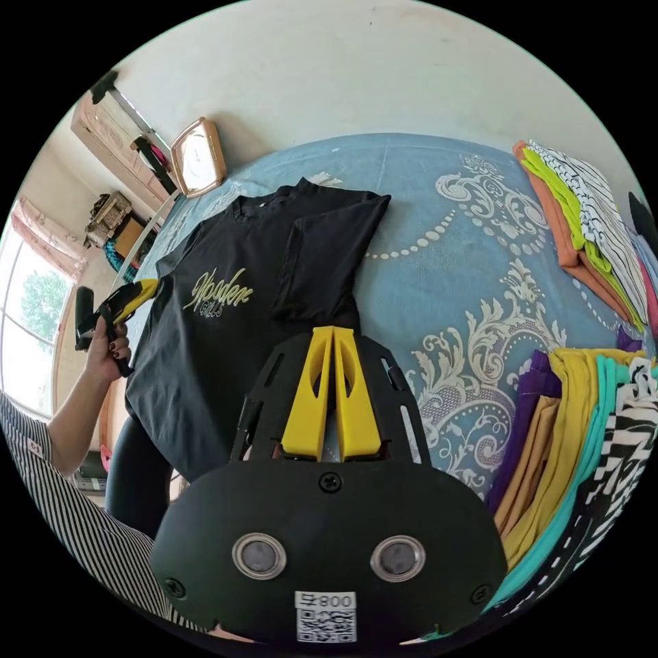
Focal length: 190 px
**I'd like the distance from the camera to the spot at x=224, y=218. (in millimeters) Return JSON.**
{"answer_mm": 633}

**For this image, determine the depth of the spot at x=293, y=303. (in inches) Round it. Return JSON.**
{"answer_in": 14}

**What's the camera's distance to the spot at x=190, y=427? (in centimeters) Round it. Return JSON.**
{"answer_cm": 35}

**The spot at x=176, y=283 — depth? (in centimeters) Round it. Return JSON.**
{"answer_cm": 58}

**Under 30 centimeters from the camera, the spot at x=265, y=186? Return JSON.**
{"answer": false}

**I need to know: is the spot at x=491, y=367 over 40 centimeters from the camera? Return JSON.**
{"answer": false}

